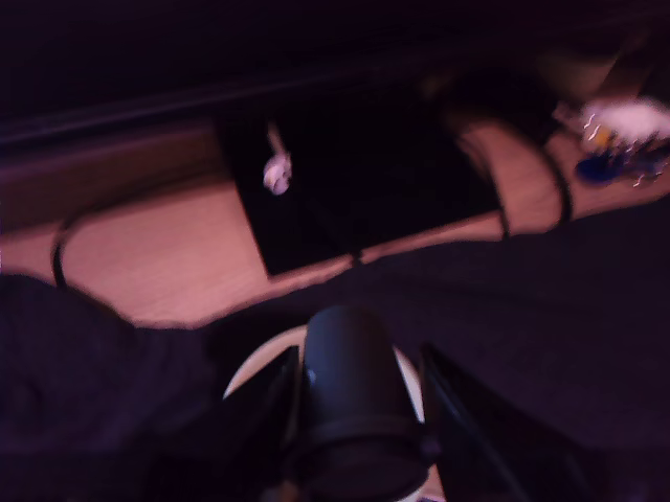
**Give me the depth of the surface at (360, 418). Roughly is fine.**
The camera is 9 cm from the surface at (360, 418).

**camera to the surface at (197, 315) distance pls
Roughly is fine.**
I'd estimate 29 cm.

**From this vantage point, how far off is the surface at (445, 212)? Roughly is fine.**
About 34 cm from the camera.

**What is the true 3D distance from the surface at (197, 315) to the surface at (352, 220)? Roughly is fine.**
That's roughly 12 cm.

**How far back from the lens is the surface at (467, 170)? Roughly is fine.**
Close to 36 cm.

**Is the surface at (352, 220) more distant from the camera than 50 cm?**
No.

